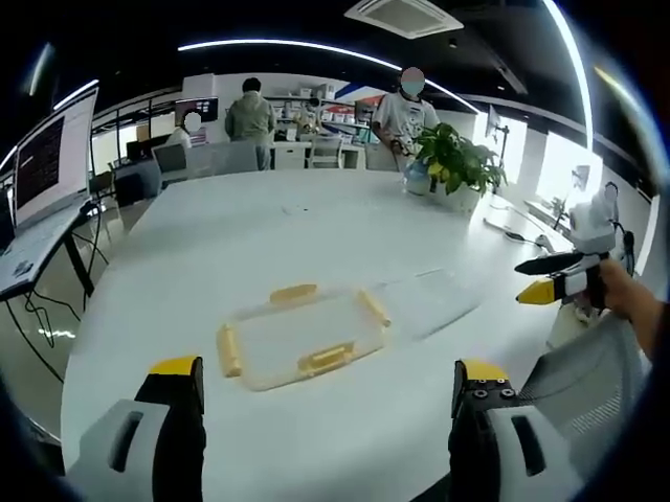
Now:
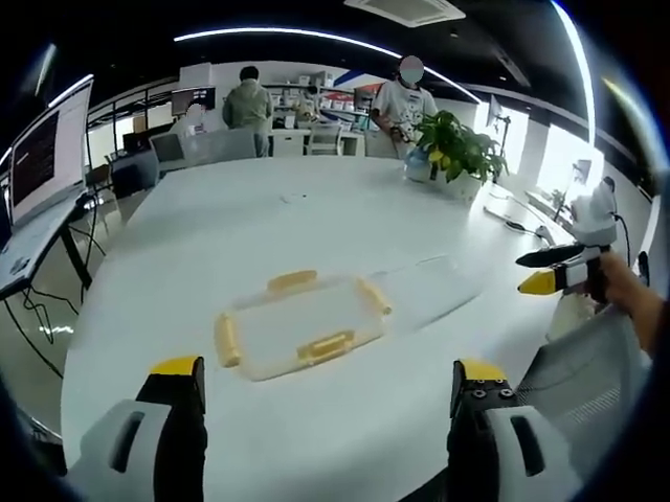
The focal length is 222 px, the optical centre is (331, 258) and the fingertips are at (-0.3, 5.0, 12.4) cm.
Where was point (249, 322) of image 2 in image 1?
[251, 333]
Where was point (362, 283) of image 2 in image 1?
[363, 296]
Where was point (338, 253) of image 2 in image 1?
[338, 266]
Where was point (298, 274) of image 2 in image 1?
[299, 287]
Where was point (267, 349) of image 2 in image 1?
[268, 360]
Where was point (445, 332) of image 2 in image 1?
[445, 343]
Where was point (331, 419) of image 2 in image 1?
[331, 429]
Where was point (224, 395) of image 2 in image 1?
[226, 404]
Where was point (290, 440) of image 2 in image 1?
[291, 448]
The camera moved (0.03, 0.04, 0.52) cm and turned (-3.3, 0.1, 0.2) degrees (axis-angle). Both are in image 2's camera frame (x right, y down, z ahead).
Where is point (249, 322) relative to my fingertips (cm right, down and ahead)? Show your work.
In image 1: (251, 333)
Lens distortion: small
Corrected for the turn = (251, 333) rotated by (3.3, -0.1, -0.2) degrees = (252, 319)
Shift in x = 252 − 249 = 3 px, too small to triangulate
Depth by eye ≈ 24.1 cm
Right of the camera ≈ -9.6 cm
Down from the camera ≈ 7.6 cm
Offset = (right, down, depth) − fingertips = (-9.6, 7.6, 24.1) − (-0.3, 5.0, 12.4) = (-9.3, 2.6, 11.7) cm
Would the fingertips close on that exact spot? no
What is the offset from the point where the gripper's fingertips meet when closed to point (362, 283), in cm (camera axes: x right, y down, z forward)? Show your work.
In image 1: (363, 296)
Lens distortion: small
Corrected for the turn = (363, 296) rotated by (3.3, -0.1, -0.2) degrees = (362, 283)
Shift in x = 362 − 362 = 0 px, too small to triangulate
Depth by eye ≈ 30.7 cm
Right of the camera = (x − centre x) × depth ÷ focal length = (362 − 331) × 30.7 ÷ 222 = 4.3 cm
Down from the camera = (y − centre y) × depth ÷ focal length = (283 − 258) × 30.7 ÷ 222 = 3.5 cm
Offset = (right, down, depth) − fingertips = (4.3, 3.5, 30.7) − (-0.3, 5.0, 12.4) = (4.6, -1.5, 18.3) cm
Would the fingertips close on that exact spot? no
